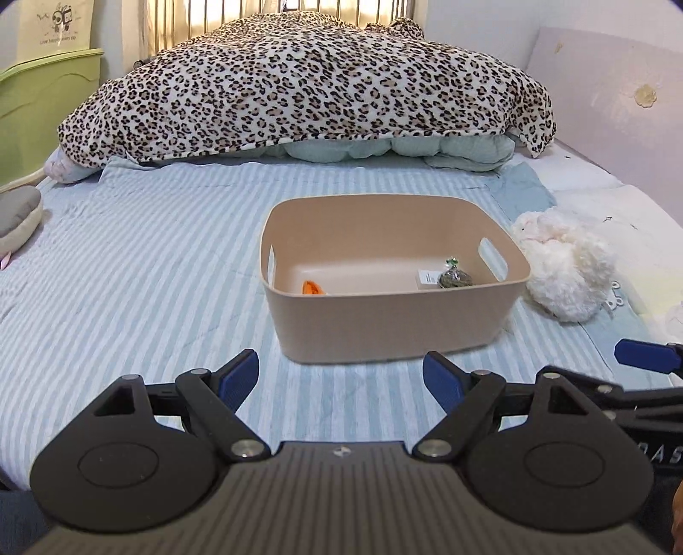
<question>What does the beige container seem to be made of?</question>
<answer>Smooth plastic</answer>
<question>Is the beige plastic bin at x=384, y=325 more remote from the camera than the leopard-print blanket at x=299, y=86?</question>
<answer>no</answer>
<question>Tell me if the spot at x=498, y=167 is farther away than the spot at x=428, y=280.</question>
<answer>yes</answer>
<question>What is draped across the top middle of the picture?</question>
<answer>It is a leopard-print blanket.</answer>
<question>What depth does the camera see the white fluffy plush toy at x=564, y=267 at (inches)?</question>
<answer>15.0</answer>
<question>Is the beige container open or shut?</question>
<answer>Open</answer>
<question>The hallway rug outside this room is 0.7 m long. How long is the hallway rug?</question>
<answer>0.7 m</answer>
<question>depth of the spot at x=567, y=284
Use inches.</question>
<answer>14.8</answer>
